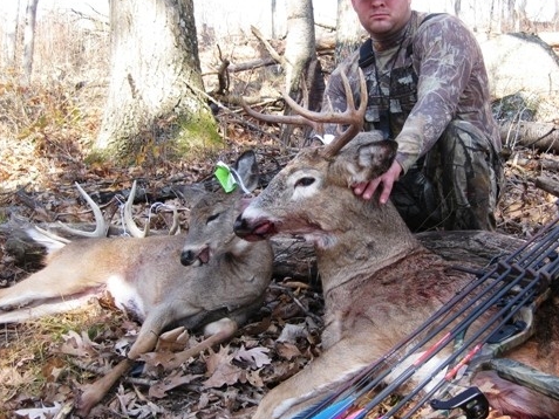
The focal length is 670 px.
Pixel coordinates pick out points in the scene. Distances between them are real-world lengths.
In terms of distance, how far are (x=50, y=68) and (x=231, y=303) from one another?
659 centimetres

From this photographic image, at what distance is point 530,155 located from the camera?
637cm

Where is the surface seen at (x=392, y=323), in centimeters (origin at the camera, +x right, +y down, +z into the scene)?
(54, 55, 321)

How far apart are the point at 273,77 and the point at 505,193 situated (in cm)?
631

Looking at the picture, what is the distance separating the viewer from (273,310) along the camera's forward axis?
4.51m

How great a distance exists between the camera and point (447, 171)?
4.18 metres

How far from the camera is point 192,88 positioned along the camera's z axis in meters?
7.41

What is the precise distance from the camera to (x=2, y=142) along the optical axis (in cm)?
779

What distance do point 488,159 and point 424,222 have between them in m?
0.63

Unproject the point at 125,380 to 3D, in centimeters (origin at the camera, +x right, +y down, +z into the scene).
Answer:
(-82, 92, 368)

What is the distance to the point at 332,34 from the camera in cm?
1177

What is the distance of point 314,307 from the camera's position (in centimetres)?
441

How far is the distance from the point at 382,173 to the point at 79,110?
6.00 meters

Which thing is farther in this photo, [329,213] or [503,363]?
[329,213]

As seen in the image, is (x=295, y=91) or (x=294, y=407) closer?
(x=294, y=407)

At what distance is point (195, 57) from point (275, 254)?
11.4ft

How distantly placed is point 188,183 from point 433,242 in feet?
9.81

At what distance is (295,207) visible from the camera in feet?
11.9

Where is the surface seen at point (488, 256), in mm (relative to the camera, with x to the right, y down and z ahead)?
(1157, 263, 3688)

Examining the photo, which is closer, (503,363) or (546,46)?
(503,363)

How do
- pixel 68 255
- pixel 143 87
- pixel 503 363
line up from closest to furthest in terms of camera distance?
1. pixel 503 363
2. pixel 68 255
3. pixel 143 87

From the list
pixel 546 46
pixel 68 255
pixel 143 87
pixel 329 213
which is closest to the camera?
pixel 329 213

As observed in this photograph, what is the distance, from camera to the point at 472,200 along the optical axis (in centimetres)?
421
